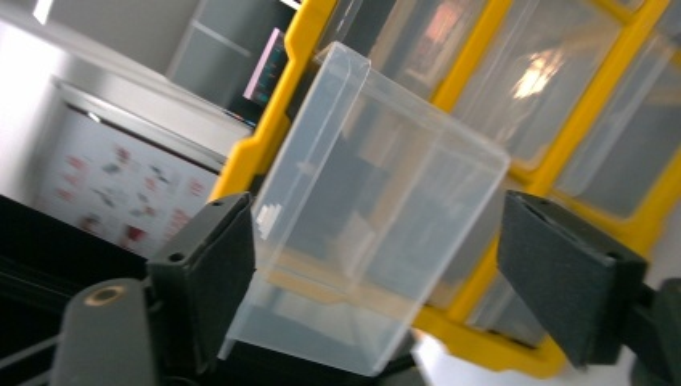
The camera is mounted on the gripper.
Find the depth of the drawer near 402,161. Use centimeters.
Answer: 13.4 centimeters
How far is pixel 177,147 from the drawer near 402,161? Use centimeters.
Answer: 119.6 centimeters
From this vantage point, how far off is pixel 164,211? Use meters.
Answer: 1.194 meters
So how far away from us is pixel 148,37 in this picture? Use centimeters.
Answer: 183.7 centimeters
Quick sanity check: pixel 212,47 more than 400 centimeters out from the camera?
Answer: Nope
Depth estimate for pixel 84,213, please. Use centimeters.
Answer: 120.4 centimeters
